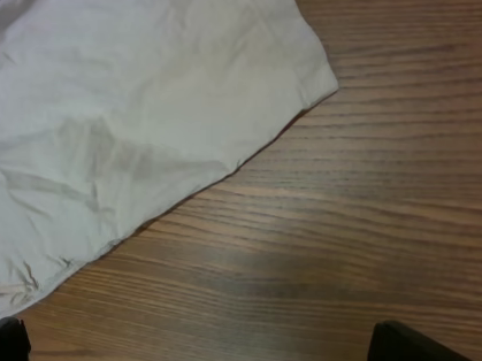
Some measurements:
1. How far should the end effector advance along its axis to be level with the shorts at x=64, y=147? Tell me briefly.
Around 27.6 centimeters forward.
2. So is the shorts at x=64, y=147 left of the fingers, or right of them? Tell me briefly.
Left, I think.
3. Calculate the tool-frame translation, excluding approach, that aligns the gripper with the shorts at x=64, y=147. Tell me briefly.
Move the gripper 13.0 centimeters left and 3.1 centimeters down.
